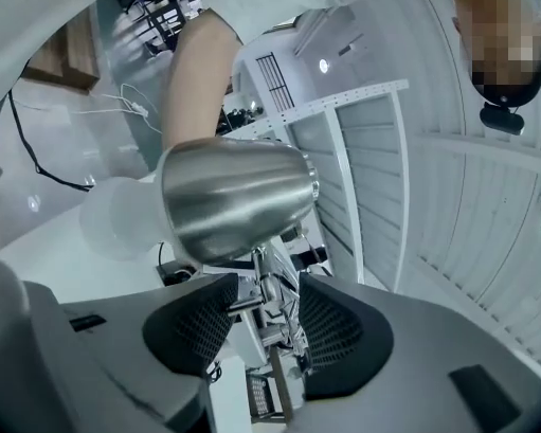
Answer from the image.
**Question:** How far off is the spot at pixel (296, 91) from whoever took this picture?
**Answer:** It's 531.8 centimeters away.

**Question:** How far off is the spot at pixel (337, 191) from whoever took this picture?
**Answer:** It's 85.8 centimeters away.

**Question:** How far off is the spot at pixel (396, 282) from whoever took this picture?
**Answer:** It's 127.5 centimeters away.

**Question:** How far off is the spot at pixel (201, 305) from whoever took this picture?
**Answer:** It's 7.4 centimeters away.

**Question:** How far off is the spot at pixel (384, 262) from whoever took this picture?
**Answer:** It's 136.4 centimeters away.

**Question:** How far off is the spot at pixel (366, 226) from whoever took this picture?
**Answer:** It's 145.9 centimeters away.

